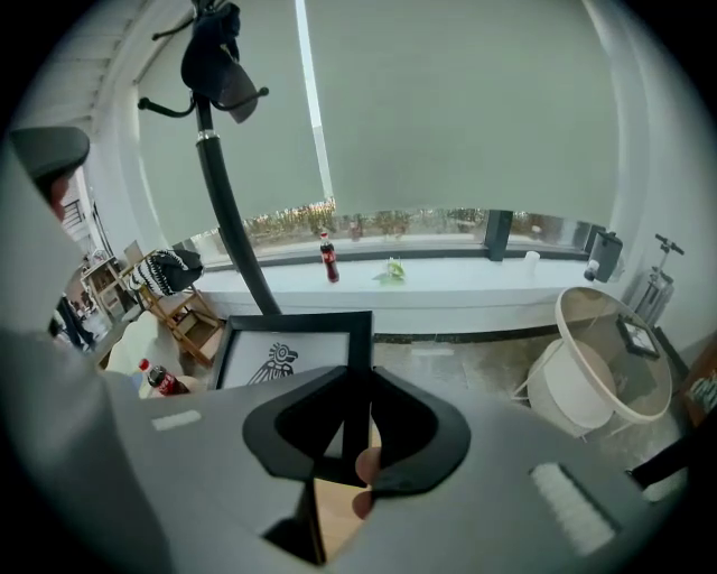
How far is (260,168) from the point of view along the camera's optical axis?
658mm

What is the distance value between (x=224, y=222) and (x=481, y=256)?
111.2cm

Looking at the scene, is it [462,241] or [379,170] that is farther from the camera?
[462,241]

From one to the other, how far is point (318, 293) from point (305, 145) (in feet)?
2.220

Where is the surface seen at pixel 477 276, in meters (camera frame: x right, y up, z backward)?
(0.550, 0.046, -0.701)

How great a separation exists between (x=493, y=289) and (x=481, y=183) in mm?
458

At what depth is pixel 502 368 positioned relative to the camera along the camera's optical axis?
2.166 feet

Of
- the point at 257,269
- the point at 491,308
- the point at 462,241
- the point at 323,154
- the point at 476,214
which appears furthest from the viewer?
the point at 462,241

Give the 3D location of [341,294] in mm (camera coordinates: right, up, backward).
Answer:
(-91, -38, -770)

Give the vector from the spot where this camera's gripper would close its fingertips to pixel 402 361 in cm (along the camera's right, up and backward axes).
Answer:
(22.8, -34.6, -72.7)

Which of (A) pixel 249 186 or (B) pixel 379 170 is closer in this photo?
(B) pixel 379 170

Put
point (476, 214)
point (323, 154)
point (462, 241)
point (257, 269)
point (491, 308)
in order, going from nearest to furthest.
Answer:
point (257, 269) < point (323, 154) < point (491, 308) < point (476, 214) < point (462, 241)

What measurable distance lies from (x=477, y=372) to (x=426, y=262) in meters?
0.626

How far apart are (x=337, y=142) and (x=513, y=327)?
1.244 metres

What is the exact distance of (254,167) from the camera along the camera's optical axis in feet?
2.154

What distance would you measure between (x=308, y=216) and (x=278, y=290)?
484mm

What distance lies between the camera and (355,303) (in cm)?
79.2

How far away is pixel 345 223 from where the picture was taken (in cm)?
95.8

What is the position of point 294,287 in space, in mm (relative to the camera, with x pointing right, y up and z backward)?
(-349, -8, -845)

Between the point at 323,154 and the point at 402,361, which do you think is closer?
the point at 323,154

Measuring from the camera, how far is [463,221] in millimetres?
823

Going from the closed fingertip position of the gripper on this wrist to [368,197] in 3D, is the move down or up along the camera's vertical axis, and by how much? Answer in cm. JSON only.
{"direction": "up", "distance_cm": 44.2}

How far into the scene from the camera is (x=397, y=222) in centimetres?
90.1

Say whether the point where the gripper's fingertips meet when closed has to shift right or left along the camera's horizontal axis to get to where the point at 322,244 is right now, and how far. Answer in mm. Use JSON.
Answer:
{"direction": "left", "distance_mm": 165}

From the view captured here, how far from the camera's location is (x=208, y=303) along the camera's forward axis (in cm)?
106.0

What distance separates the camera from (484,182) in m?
0.553

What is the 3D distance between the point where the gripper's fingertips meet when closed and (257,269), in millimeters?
376
